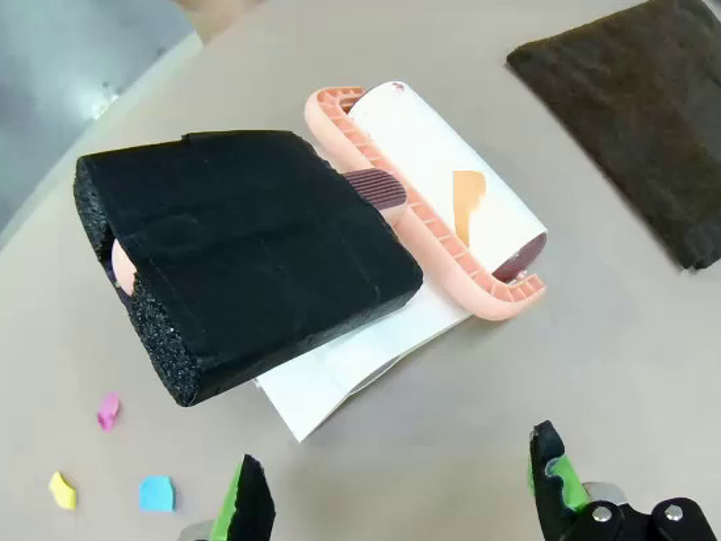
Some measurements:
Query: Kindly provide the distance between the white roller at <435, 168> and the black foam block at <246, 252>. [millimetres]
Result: I'd say 108 millimeters.
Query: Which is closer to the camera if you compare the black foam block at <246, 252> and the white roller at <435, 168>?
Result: The black foam block is in front.
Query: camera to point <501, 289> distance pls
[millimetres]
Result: Estimated at 186 millimeters.
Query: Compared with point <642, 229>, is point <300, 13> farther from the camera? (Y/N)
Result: Y
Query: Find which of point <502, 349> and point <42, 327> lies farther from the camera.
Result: Point <42, 327> is farther.
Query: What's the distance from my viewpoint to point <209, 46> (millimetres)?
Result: Roughly 311 millimeters from the viewpoint.
